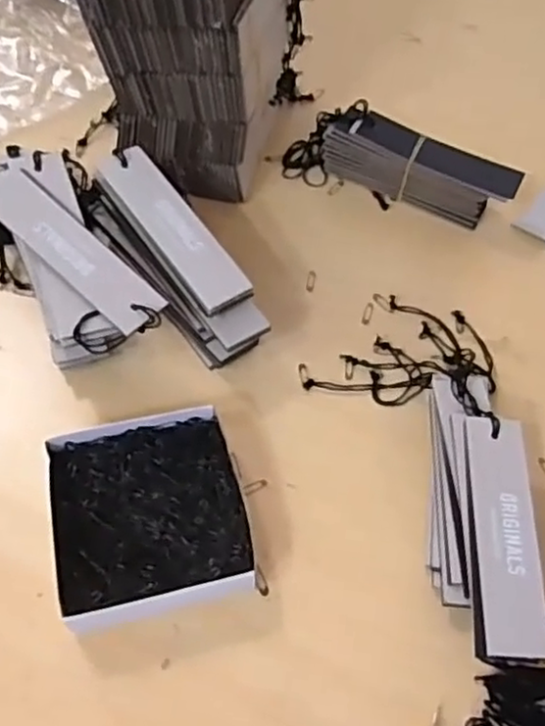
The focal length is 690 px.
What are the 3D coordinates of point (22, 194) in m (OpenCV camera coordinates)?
(-0.146, -0.098, 0.414)

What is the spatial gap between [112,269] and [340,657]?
0.801ft

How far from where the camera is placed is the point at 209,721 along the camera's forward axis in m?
0.322

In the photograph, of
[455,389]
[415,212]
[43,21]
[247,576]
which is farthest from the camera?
[43,21]

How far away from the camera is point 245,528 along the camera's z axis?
35.5 centimetres

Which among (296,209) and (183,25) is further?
(296,209)

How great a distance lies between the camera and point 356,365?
1.460 feet

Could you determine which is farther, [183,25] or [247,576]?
[183,25]

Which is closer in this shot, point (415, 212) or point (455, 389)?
point (455, 389)

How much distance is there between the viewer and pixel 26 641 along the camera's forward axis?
0.346 m

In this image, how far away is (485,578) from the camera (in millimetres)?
335

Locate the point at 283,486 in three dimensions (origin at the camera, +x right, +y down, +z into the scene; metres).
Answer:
(0.007, 0.073, 0.397)

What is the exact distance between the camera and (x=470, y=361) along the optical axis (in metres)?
0.447

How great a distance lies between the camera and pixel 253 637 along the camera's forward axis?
0.347m

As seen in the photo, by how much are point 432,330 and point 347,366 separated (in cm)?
6.7

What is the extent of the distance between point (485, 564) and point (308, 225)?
0.289m

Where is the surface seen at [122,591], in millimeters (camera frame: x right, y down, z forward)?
(-76, 116, 344)

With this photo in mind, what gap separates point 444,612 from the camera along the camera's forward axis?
356mm

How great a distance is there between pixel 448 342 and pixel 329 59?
0.334 metres

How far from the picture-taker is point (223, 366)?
44.4 cm

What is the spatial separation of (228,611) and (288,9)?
1.434 ft

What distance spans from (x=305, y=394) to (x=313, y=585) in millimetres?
122

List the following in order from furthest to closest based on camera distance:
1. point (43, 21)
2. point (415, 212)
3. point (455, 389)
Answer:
point (43, 21) > point (415, 212) > point (455, 389)
